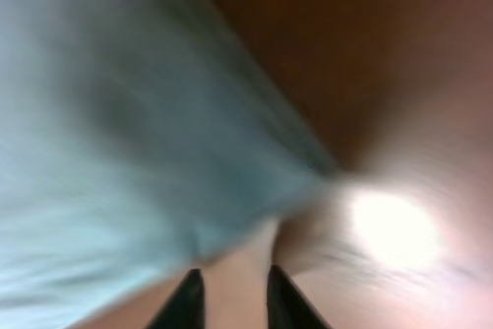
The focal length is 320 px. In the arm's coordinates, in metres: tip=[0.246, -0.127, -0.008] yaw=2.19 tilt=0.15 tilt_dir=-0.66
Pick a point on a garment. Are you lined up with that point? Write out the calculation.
Garment: at (119, 144)
Going straight down, the gripper lands at: (235, 277)
Error right in the image ≈ -0.032 m
Error up in the image ≈ 0.043 m
Image right, in the arm's axes = (cos(yaw), sin(yaw)) = (cos(2.19), sin(2.19)) = (-0.580, 0.814)
Image up, in the arm's axes = (-sin(yaw), cos(yaw)) = (-0.814, -0.580)
Move = error right × image right + error up × image up = -0.032 × (-0.580, 0.814) + 0.043 × (-0.814, -0.580) = (-0.016, -0.051) m
New position = tip + move = (0.246, -0.127) + (-0.016, -0.051) = (0.230, -0.178) m
Length of the move = √((-0.016)² + (-0.051)²) = 0.053 m
Lined up (within 0.02 m)? 0.053 ≥ 0.02, so no
